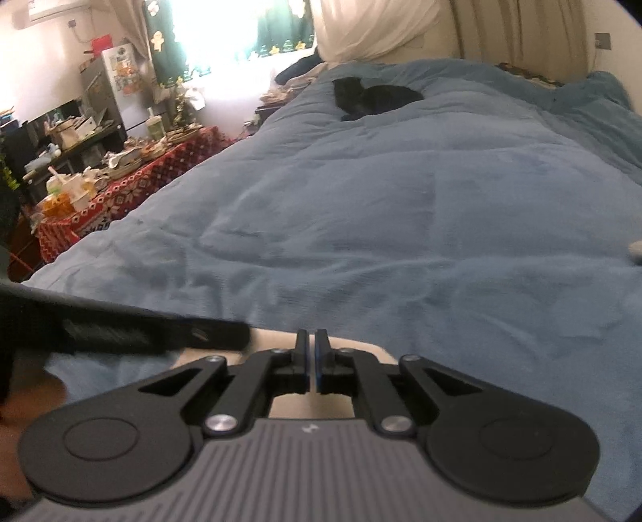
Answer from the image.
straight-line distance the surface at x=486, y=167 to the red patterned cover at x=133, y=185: 129 cm
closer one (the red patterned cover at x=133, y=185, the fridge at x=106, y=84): the red patterned cover
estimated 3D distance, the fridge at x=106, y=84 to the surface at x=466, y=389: 311 cm
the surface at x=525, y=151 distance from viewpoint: 33 cm
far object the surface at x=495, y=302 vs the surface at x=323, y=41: the surface at x=323, y=41
